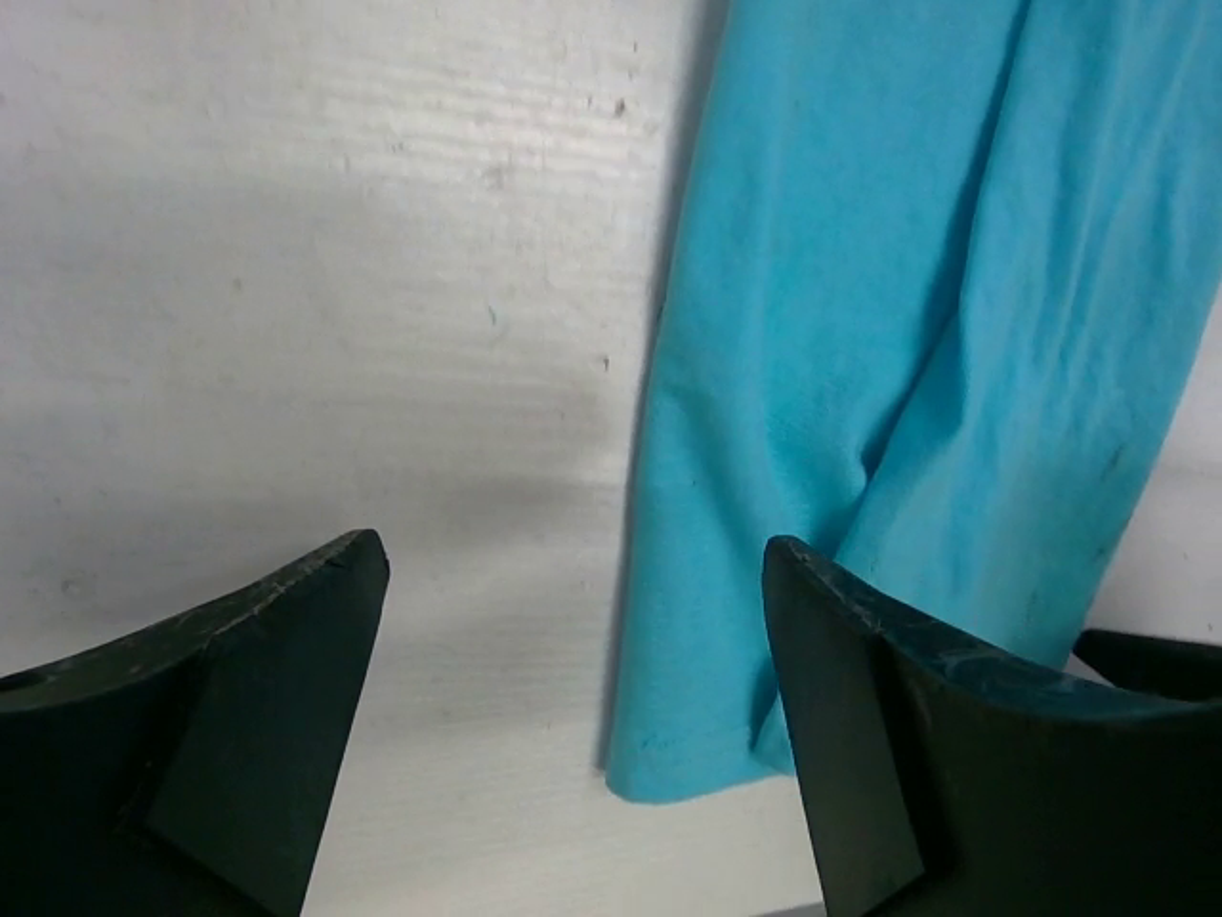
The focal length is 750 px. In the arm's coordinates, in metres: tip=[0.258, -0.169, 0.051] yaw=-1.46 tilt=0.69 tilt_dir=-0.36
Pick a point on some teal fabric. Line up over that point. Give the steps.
Teal fabric: pixel (948, 249)
Spot straight below the gripper: (523, 494)
Gap right in the image ≈ 0.112 m
Gap up in the image ≈ 0.057 m
Image right, in the arm's axes = (cos(yaw), sin(yaw)) = (cos(-1.46), sin(-1.46)) = (0.111, -0.994)
Image up, in the arm's axes = (-sin(yaw), cos(yaw)) = (0.994, 0.111)
Move = gap right · image right + gap up · image up = 0.112 · (0.111, -0.994) + 0.057 · (0.994, 0.111) = (0.069, -0.105) m
New position = tip + move = (0.258, -0.169) + (0.069, -0.105) = (0.327, -0.274) m
Distance to move = √(0.069² + (-0.105)²) = 0.126 m
Lined up before moving (within 0.02 m)? 0.126 ≥ 0.02, so no
